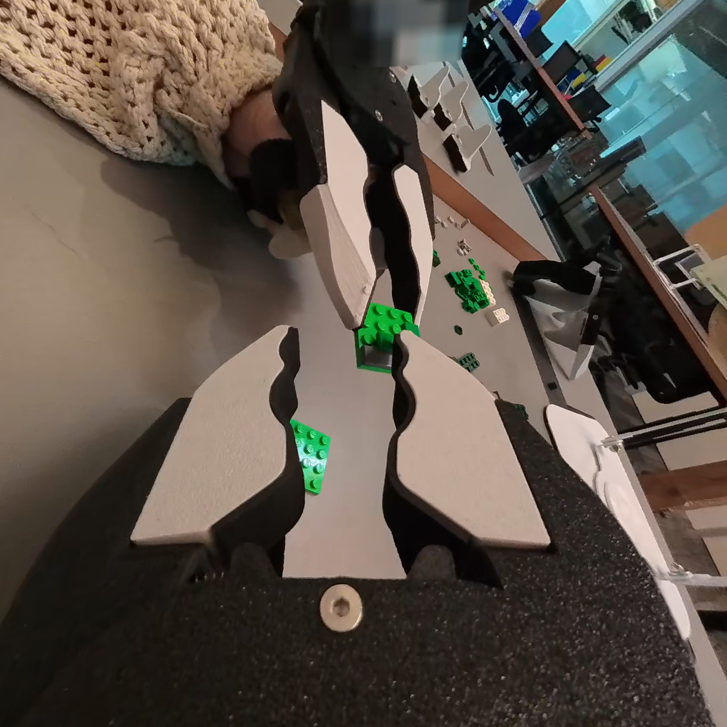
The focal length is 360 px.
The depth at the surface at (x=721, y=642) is 222 cm.
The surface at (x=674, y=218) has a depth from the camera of 377 cm.
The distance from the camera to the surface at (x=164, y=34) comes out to 16 cm.
